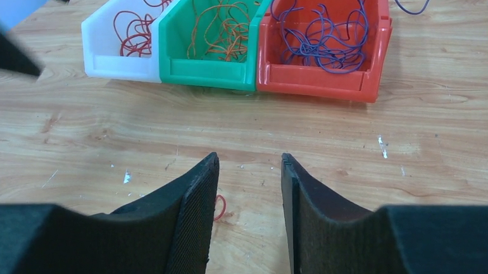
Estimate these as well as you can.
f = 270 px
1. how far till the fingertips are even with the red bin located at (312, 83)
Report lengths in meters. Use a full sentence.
In the gripper's forward direction, the gap from the tips to the red bin located at (312, 83) measures 0.124 m.
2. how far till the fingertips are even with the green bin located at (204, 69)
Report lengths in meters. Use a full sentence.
In the gripper's forward direction, the gap from the tips to the green bin located at (204, 69) measures 0.162 m.
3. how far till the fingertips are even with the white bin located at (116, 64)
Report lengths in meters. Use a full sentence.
In the gripper's forward direction, the gap from the tips to the white bin located at (116, 64) measures 0.200 m.
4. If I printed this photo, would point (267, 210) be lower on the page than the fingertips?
Yes.
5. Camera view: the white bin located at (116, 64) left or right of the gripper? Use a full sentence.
The white bin located at (116, 64) is positioned to the gripper's left.
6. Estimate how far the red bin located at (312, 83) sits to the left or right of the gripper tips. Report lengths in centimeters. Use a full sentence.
The TCP must translate sideways to align with the red bin located at (312, 83), by 5.6 cm right.
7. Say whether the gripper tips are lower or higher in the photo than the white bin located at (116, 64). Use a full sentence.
The gripper tips are lower in the photo.
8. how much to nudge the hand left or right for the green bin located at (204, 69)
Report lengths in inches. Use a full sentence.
To line the gripper up with the green bin located at (204, 69), it needs to move 2.3 in left.
